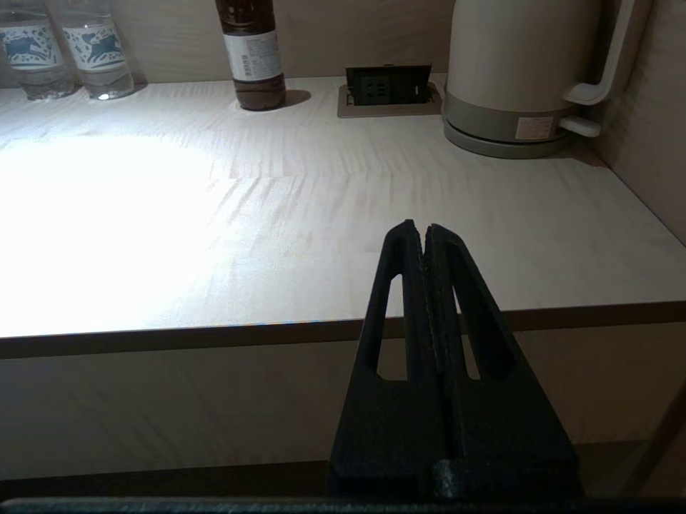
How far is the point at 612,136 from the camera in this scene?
0.41 metres

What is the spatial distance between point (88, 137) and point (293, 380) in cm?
41.8

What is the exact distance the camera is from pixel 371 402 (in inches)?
3.16

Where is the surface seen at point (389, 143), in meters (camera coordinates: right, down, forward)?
(0.050, -0.123, 0.497)

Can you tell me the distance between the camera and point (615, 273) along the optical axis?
30.8cm

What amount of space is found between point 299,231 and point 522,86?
9.49 inches

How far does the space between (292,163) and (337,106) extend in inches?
6.50

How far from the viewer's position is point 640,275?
30.3cm

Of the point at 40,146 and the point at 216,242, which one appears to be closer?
the point at 216,242

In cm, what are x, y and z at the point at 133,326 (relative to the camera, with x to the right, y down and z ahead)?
(-13.0, 4.4, 30.3)

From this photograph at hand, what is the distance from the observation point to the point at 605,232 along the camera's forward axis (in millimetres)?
343

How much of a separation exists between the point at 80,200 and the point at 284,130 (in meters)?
0.22

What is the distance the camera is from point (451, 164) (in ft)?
1.47

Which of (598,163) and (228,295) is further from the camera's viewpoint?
(598,163)

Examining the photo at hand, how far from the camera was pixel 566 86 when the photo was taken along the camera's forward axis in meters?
0.40

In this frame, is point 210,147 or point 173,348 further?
point 210,147

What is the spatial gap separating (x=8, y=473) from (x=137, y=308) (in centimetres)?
20.2

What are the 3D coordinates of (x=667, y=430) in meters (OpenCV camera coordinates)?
(0.277, 0.149, 0.366)

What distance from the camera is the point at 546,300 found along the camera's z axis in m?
0.29

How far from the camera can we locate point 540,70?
1.291ft

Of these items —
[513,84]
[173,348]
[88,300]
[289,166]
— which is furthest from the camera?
[289,166]

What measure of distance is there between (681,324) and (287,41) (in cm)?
60.9

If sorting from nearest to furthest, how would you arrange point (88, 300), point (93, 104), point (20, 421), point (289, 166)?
point (88, 300) < point (20, 421) < point (289, 166) < point (93, 104)
